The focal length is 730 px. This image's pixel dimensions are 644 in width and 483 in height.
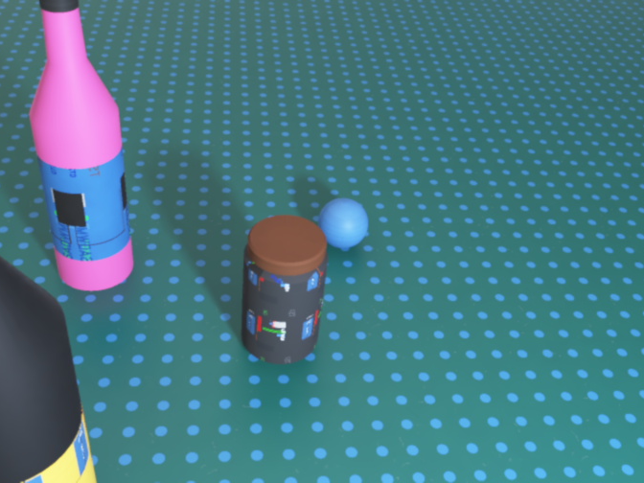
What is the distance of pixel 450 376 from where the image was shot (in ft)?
2.300

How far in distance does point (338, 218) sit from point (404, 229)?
0.111m

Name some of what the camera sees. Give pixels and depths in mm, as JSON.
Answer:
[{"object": "ball", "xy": [343, 222], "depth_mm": 795}, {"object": "jar", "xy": [283, 288], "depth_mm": 623}, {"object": "bottle", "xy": [80, 158], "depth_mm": 644}]

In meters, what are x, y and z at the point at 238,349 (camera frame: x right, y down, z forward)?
(-0.081, 0.104, 0.702)

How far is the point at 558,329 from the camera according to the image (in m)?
0.764

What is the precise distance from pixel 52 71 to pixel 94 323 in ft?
0.799

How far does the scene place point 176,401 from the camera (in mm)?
650

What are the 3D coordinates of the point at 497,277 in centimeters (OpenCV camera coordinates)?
(19.9, 4.1, 81.9)

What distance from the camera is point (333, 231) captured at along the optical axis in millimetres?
799

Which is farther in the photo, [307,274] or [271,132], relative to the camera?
[271,132]

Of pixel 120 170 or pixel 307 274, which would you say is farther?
pixel 120 170

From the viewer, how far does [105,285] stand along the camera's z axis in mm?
746

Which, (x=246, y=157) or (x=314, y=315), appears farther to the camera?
(x=246, y=157)

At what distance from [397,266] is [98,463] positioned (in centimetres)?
37.9

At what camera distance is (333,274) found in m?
0.798

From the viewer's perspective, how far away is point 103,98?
2.101 feet

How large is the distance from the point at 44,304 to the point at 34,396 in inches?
1.88

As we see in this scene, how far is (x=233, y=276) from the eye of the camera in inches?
30.72
